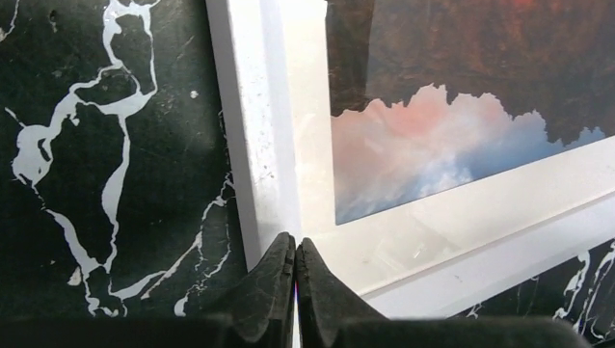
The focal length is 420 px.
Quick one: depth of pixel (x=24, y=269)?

0.146m

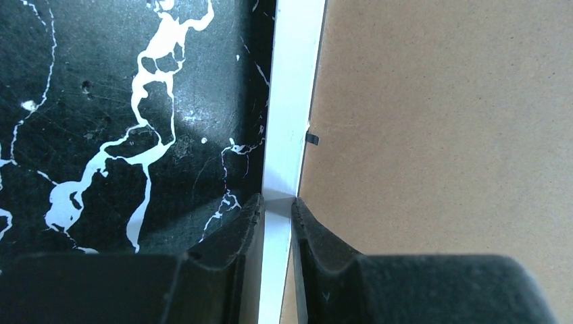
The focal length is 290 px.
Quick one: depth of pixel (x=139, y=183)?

0.121m

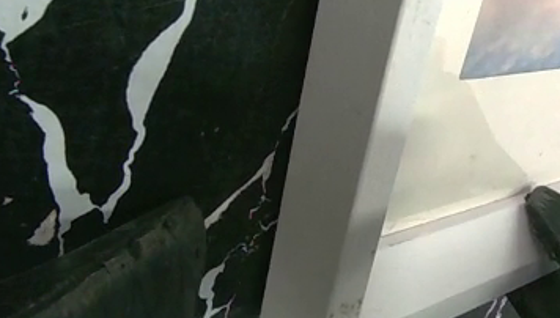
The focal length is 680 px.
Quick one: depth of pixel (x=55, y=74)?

0.125m

